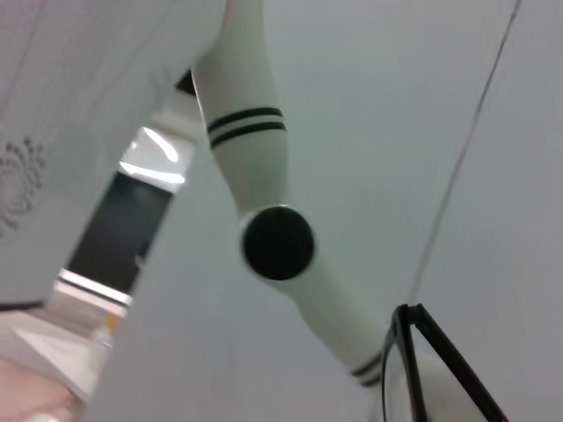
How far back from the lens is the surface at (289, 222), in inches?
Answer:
about 16.4 in
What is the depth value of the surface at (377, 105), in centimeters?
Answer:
about 81.6 cm
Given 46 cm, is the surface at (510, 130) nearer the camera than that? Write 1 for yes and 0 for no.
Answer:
0
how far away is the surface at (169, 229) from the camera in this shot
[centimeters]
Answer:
about 78.6 cm
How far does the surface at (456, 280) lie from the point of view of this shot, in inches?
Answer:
about 29.5 in
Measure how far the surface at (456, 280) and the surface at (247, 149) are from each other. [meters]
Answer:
about 0.442 m
